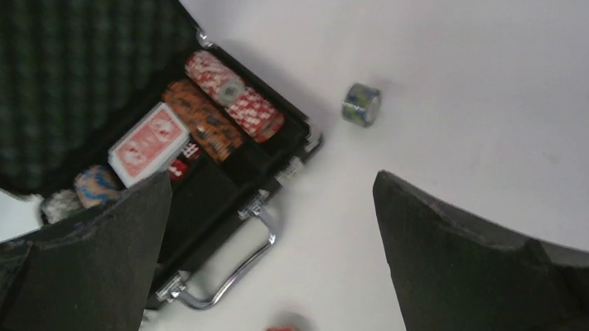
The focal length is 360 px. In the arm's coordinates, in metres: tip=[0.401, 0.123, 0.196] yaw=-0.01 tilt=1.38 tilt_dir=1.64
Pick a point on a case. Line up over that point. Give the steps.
Case: pixel (62, 34)
Going straight down, the gripper lands at: (354, 252)
Error right in the picture ≈ -0.259 m
Error up in the picture ≈ 0.214 m
Picture right, in the arm's axes = (cos(yaw), sin(yaw)) = (cos(-0.01), sin(-0.01)) = (1.000, -0.010)
Picture up, in the arm's axes = (-sin(yaw), cos(yaw)) = (0.010, 1.000)
Move = error right × picture right + error up × picture up = -0.259 × (1.000, -0.010) + 0.214 × (0.010, 1.000) = (-0.257, 0.217) m
Target = tip + move = (0.401, 0.123) + (-0.257, 0.217) = (0.144, 0.340) m
Length of the move = √((-0.257)² + 0.217²) = 0.336 m
Lined up before moving (within 0.02 m)? 0.336 ≥ 0.02, so no
